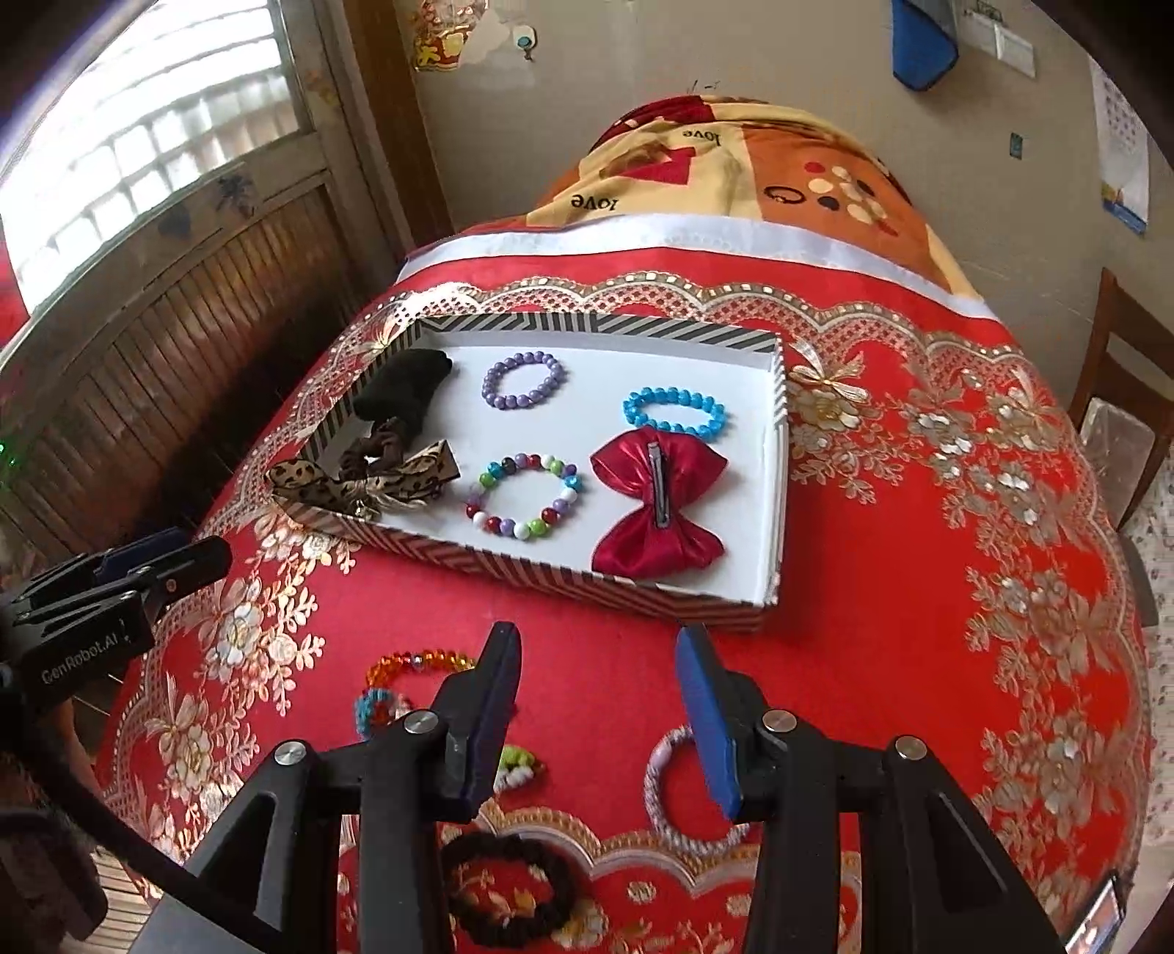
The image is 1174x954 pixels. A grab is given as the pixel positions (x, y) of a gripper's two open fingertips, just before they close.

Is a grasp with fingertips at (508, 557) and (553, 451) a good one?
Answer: Yes

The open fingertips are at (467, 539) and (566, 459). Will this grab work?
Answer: Yes

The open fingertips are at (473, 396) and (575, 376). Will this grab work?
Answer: Yes

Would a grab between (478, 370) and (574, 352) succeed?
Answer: No

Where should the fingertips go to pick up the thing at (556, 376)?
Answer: [[471, 398], [574, 369]]

